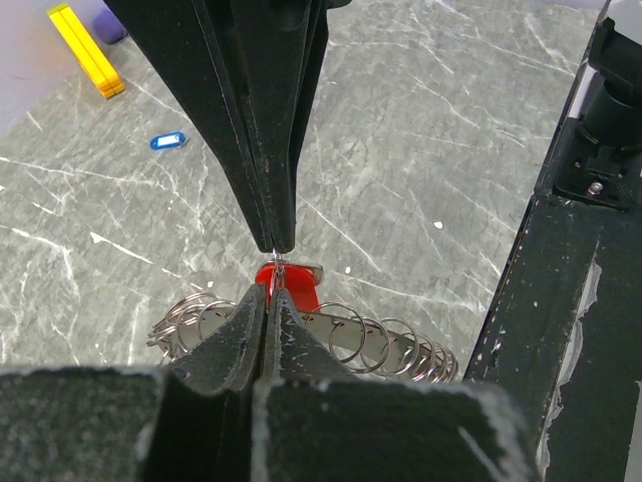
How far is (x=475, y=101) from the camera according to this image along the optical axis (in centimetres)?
55.1

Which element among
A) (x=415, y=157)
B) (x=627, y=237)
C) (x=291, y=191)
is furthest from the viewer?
(x=415, y=157)

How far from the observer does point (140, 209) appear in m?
0.51

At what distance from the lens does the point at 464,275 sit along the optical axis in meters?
0.43

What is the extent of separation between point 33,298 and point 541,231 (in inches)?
21.28

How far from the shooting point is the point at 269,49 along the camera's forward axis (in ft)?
0.31

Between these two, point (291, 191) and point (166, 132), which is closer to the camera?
point (291, 191)

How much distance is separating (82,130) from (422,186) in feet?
1.58

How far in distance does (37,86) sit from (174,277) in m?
0.45

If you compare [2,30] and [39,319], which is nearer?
[39,319]

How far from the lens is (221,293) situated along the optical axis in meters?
0.44

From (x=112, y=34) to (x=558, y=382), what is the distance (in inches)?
31.12

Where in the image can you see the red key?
(295,284)

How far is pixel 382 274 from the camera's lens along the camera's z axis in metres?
0.43

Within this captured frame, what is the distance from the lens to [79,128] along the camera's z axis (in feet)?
1.98

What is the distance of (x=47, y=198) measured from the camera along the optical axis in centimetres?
53.5

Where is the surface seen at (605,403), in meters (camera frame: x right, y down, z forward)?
(0.222, 0.127, 0.351)

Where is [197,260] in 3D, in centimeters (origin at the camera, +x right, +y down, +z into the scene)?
(-13.5, 2.1, 46.3)
